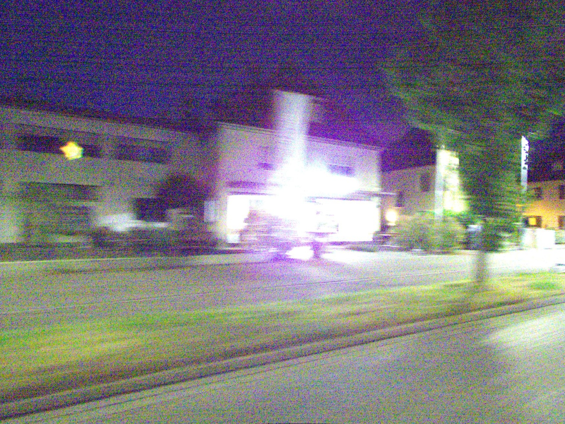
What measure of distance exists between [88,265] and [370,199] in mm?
15875

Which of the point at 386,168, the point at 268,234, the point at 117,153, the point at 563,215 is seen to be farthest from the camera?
the point at 563,215

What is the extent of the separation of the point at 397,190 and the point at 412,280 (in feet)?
72.6

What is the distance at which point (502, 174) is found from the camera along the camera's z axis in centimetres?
693

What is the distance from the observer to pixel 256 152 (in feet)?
58.0

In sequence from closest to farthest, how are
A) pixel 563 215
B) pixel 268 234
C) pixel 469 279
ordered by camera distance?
1. pixel 469 279
2. pixel 268 234
3. pixel 563 215

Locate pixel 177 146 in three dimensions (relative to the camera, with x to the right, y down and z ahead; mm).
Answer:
(-5728, -3441, 19521)

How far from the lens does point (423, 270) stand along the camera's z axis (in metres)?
9.60

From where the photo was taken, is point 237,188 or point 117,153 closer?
point 237,188

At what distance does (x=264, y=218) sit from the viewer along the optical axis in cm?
1199

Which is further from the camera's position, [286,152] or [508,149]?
[286,152]

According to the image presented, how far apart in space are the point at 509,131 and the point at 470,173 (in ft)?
4.51

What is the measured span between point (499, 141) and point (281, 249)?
23.4 feet

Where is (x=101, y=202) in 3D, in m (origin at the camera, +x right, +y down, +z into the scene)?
(-8.99, -0.46, 17.94)

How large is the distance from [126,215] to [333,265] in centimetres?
1262

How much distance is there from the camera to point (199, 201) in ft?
57.1

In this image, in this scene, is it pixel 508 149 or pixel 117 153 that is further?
pixel 117 153

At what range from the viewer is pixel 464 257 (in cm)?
1290

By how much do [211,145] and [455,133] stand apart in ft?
46.6

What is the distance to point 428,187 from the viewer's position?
25.7m

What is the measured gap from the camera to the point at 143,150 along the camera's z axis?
2286cm

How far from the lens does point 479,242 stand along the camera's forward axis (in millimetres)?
7199

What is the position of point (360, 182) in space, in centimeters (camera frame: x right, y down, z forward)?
(467, -169, 2064)
